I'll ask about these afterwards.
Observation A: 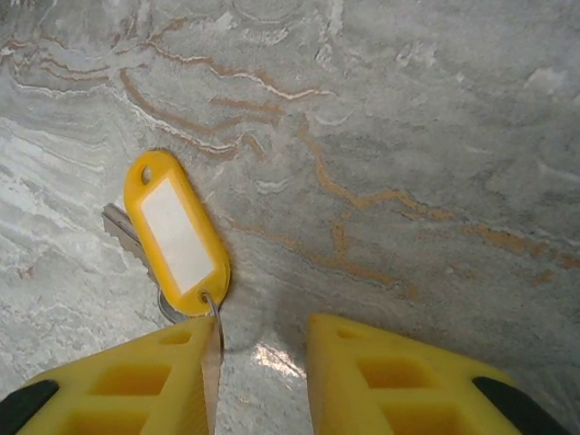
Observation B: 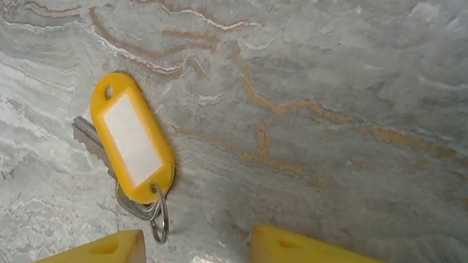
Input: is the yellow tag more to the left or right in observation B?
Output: left
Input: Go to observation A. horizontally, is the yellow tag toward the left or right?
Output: left
